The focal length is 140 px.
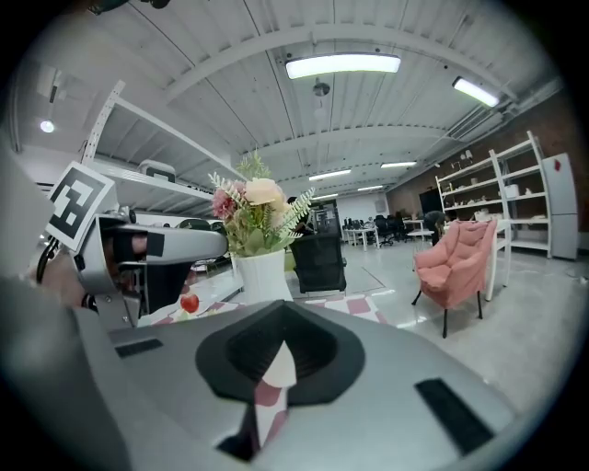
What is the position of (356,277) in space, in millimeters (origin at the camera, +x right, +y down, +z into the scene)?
(1315, 804, 2391)

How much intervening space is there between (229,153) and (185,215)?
5.401ft

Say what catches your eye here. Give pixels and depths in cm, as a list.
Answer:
- vase [261,276]: 18.0 cm

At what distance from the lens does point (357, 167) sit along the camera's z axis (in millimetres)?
4207

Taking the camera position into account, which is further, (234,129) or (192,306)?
(234,129)

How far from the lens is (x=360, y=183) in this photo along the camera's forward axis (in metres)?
4.670

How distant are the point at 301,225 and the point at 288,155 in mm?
1859

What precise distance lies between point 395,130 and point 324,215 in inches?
146.06

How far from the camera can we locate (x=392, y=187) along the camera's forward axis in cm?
466.9

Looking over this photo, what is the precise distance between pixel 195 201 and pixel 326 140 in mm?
2629

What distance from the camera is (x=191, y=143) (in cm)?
85.6

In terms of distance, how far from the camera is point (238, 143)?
2.331 m

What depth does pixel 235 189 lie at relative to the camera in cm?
16.7

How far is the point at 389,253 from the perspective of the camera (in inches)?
133.39

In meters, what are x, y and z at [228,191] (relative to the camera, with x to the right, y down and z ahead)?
(-0.074, -0.055, 0.165)

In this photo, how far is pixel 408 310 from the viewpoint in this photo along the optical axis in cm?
112.6

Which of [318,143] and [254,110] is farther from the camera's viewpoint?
[318,143]

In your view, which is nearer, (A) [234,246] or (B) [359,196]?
(A) [234,246]
